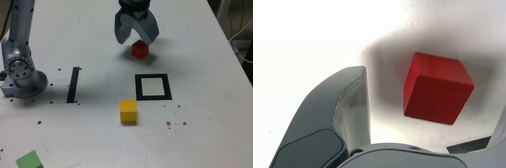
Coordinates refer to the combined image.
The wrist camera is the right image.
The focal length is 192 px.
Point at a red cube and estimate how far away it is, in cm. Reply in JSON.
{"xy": [436, 88], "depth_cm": 13.2}
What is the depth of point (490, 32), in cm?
14.2
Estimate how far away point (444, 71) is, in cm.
13.7
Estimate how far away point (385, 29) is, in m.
0.153
